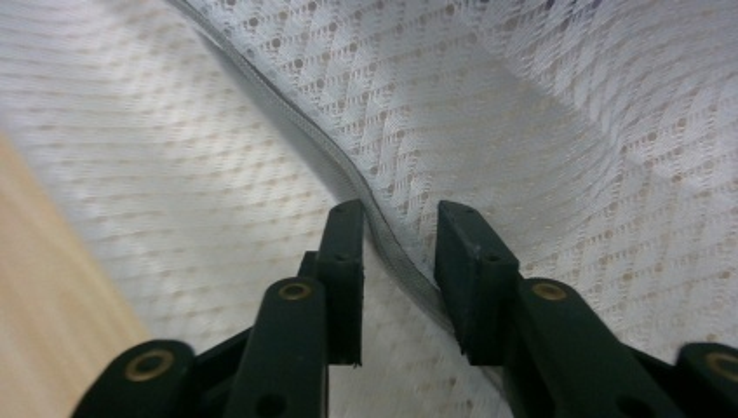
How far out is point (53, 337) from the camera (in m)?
0.133

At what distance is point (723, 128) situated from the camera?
4.11 inches

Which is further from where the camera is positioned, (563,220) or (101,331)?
(101,331)

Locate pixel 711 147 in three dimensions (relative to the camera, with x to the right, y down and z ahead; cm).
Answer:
(8.9, -1.6, 9.7)

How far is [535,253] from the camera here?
0.108m

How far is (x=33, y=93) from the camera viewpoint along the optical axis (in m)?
0.138

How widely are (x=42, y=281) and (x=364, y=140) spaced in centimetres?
12.6

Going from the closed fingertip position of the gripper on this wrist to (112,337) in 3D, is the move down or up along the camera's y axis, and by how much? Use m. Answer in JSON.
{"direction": "down", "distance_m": 0.038}

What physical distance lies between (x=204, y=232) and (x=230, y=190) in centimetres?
1.5

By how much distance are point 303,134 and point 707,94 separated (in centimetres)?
12.3

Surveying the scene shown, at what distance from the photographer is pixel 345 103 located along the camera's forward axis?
0.113 meters

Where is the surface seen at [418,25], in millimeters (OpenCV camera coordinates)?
(16, -57, 118)

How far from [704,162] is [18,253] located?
0.219m

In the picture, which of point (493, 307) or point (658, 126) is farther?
point (658, 126)

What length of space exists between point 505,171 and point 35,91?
0.552 feet

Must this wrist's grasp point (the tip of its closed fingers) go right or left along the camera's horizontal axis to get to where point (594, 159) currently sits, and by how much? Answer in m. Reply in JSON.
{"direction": "right", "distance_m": 0.054}

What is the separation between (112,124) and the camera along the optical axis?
0.139 meters

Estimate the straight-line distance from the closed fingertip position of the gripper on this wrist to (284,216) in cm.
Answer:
3.6

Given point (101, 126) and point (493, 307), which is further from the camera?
point (101, 126)

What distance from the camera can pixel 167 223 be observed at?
0.384 feet

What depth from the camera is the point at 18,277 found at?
0.443ft

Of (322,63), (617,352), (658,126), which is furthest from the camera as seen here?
(322,63)

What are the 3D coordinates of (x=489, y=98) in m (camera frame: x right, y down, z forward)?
(0.036, -0.033, 0.113)

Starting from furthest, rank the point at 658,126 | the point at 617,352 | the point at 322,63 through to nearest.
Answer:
the point at 322,63, the point at 658,126, the point at 617,352

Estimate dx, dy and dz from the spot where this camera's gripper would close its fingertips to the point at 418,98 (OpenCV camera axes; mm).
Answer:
(7, -40, 3)

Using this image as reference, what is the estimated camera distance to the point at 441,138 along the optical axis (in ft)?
0.364

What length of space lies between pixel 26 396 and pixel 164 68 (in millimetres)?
126
